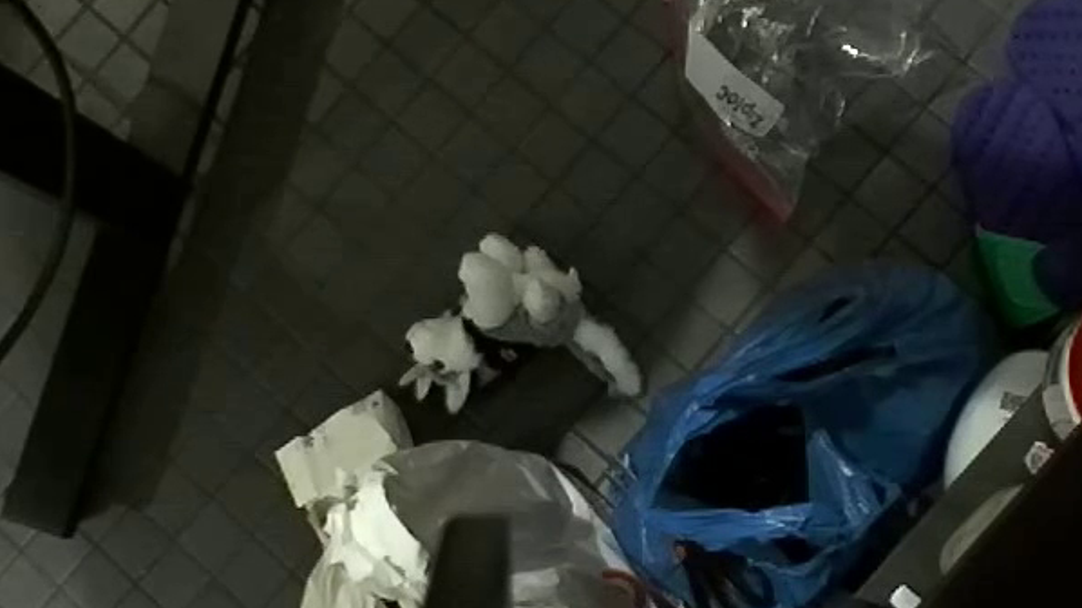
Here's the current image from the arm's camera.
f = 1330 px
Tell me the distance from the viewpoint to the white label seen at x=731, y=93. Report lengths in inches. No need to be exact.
43 in
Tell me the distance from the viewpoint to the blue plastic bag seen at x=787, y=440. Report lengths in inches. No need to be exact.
39 in
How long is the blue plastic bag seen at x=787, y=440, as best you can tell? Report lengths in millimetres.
329 mm
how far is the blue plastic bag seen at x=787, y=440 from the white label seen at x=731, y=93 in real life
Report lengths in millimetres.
310 mm
